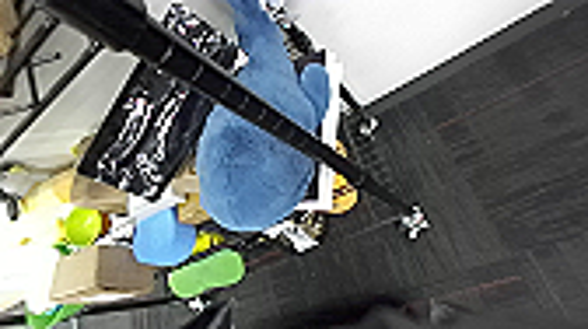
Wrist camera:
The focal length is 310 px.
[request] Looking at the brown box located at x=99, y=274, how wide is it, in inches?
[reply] My estimate is 4.1 in.
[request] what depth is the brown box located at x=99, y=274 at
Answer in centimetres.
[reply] The brown box located at x=99, y=274 sits about 59.9 cm away.
